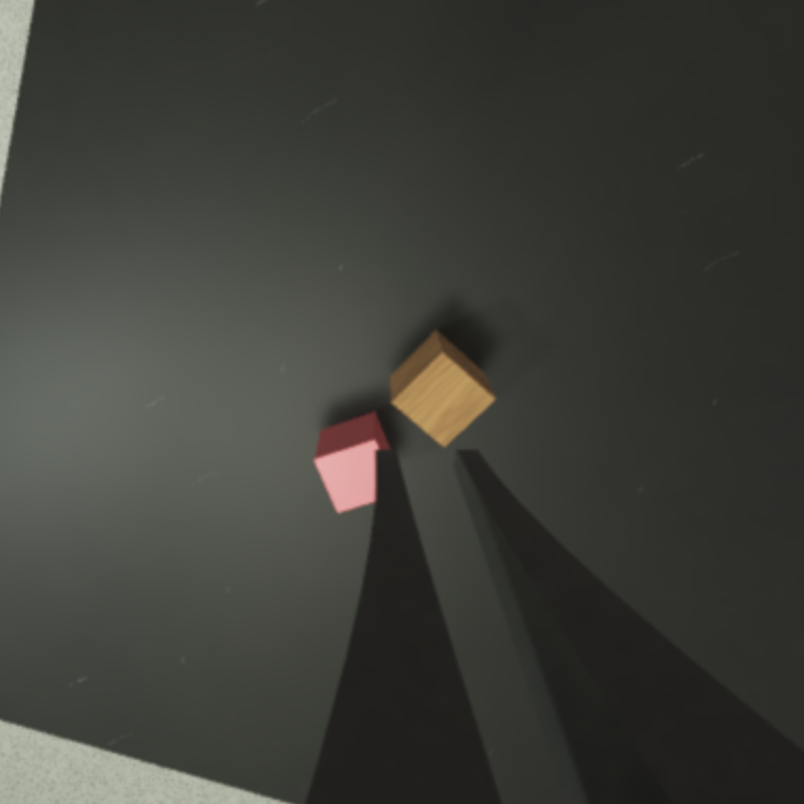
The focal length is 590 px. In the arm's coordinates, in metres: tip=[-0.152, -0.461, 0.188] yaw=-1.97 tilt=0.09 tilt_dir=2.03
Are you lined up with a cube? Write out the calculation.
Cube: at (351, 461)
Where the gripper would land: (400, 301)
Offset right in the image ≈ -0.026 m
Offset up in the image ≈ -0.084 m
Image right, in the arm's axes = (cos(yaw), sin(yaw)) = (cos(-1.97), sin(-1.97)) = (-0.389, -0.921)
Image up, in the arm's axes = (-sin(yaw), cos(yaw)) = (0.921, -0.389)
Move = offset right · image right + offset up · image up = -0.026 · (-0.389, -0.921) + (-0.084) · (0.921, -0.389) = (-0.067, 0.057) m
Goal = tip + move = (-0.152, -0.461) + (-0.067, 0.057) = (-0.219, -0.404) m
Distance to move = √((-0.067)² + 0.057²) = 0.088 m
Lined up (within 0.02 m)? 0.088 ≥ 0.02, so no
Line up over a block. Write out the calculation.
Block: at (439, 389)
Where the gripper would land: (400, 301)
Offset right in the image ≈ 0.020 m
Offset up in the image ≈ -0.038 m
Image right, in the arm's axes = (cos(yaw), sin(yaw)) = (cos(-1.97), sin(-1.97)) = (-0.389, -0.921)
Image up, in the arm's axes = (-sin(yaw), cos(yaw)) = (0.921, -0.389)
Move = offset right · image right + offset up · image up = 0.020 · (-0.389, -0.921) + (-0.038) · (0.921, -0.389) = (-0.043, -0.004) m
Goal = tip + move = (-0.152, -0.461) + (-0.043, -0.004) = (-0.195, -0.465) m
Distance to move = √((-0.043)² + (-0.004)²) = 0.043 m
Lined up to begin with (within 0.02 m)? 0.043 ≥ 0.02, so no
